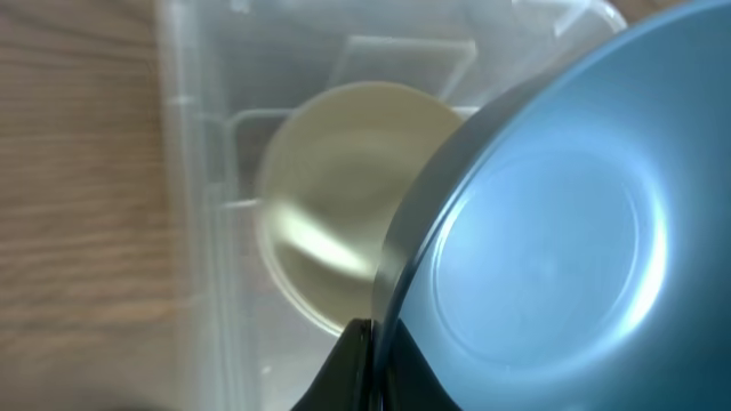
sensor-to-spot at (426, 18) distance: 23.2cm
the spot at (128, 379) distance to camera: 23.4cm
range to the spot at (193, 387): 24.3cm
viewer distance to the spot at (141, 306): 24.4cm
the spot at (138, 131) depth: 26.6cm
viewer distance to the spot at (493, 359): 14.5cm
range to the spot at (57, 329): 22.8cm
